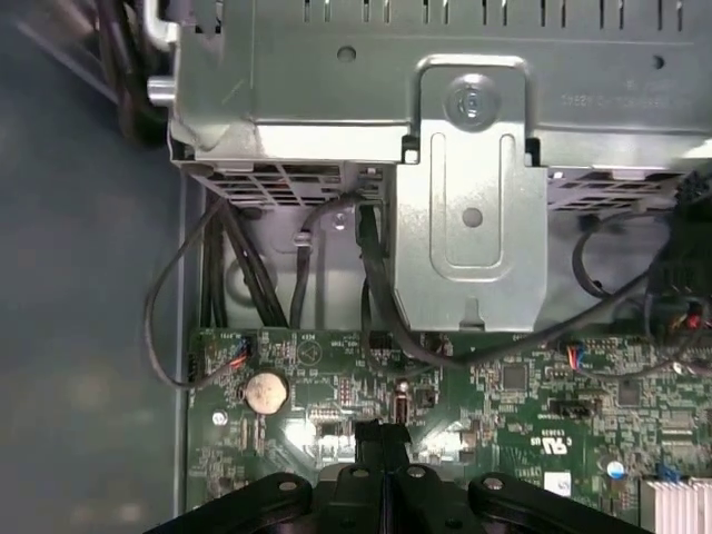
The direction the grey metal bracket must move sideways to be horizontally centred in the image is left.
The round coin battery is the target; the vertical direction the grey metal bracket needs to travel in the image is down.
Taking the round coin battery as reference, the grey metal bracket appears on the right side in the photo.
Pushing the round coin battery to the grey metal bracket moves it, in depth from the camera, closer
